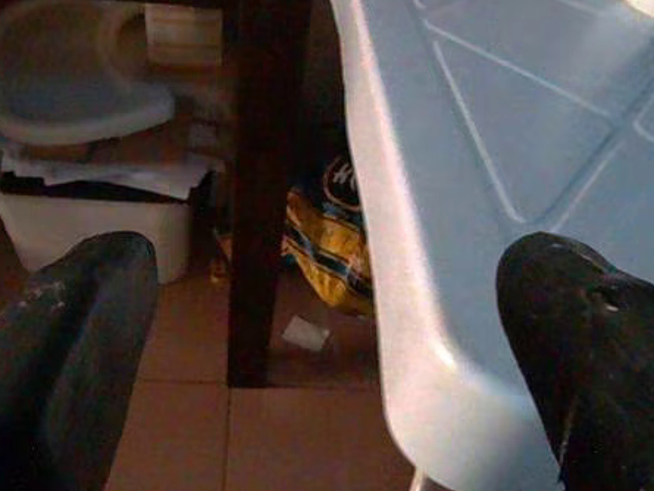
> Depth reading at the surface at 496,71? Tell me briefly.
Maybe 9.2 inches.
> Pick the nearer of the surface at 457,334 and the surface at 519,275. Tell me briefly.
The surface at 519,275, by the look of it.
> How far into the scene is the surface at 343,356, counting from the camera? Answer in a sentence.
It's about 37.7 inches away.
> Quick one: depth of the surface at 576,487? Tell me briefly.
About 3.1 inches.
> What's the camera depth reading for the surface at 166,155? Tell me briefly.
36.1 inches or so.
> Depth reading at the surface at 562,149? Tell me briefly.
Roughly 7.8 inches from the viewpoint.
